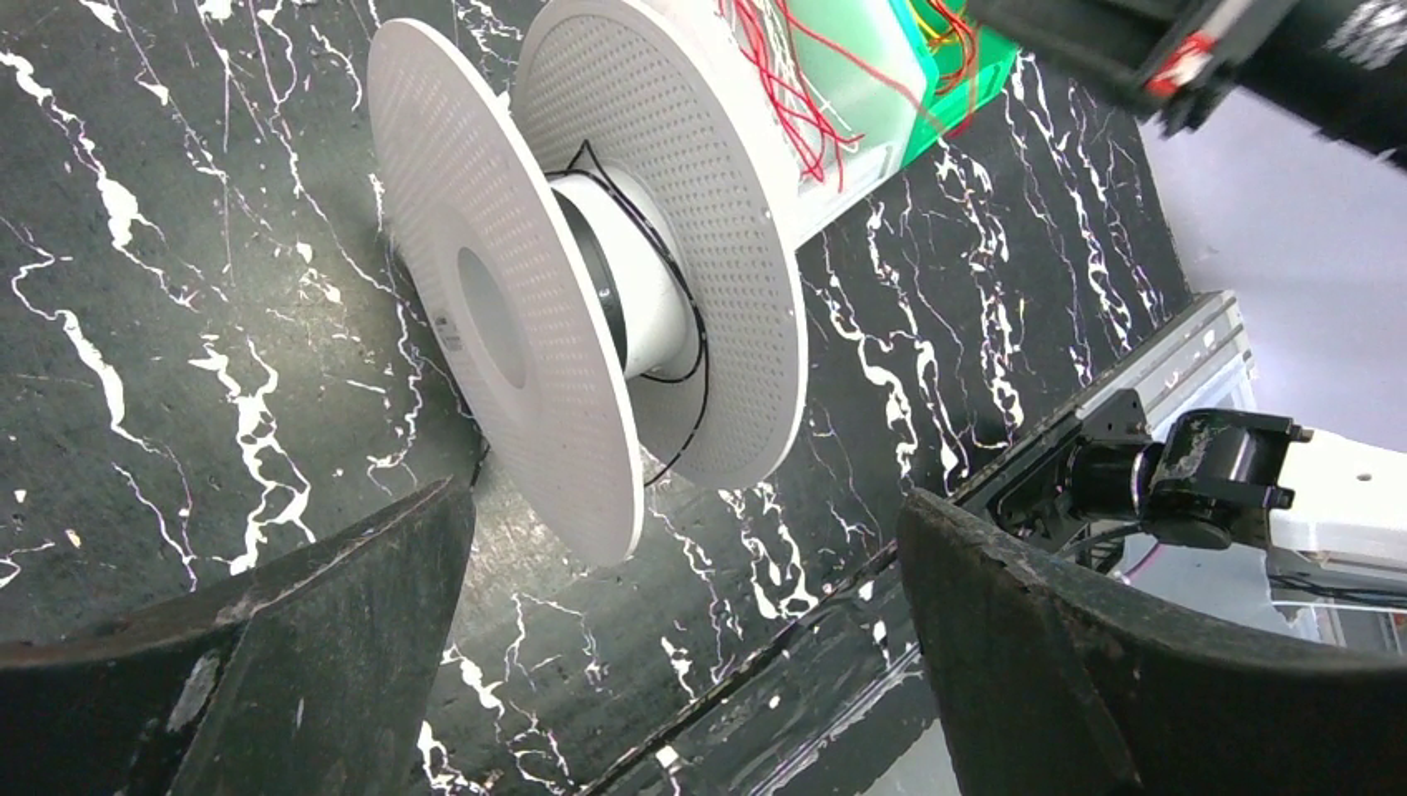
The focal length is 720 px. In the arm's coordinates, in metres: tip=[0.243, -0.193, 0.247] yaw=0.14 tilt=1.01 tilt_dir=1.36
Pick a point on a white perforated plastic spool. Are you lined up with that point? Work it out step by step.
White perforated plastic spool: at (618, 83)
Spot straight below the gripper: (454, 457)
Offset right in the picture ≈ 0.022 m
Offset up in the picture ≈ 0.129 m
Picture right, in the arm's axes = (cos(yaw), sin(yaw)) = (cos(0.14), sin(0.14)) = (0.990, 0.140)
Picture up, in the arm's axes = (-sin(yaw), cos(yaw)) = (-0.140, 0.990)
Move = offset right × picture right + offset up × picture up = 0.022 × (0.990, 0.140) + 0.129 × (-0.140, 0.990) = (0.004, 0.131) m
New position = tip + move = (0.243, -0.193) + (0.004, 0.131) = (0.247, -0.062) m
Distance to move = √(0.004² + 0.131²) = 0.131 m
Lined up (within 0.02 m)? 0.131 ≥ 0.02, so no
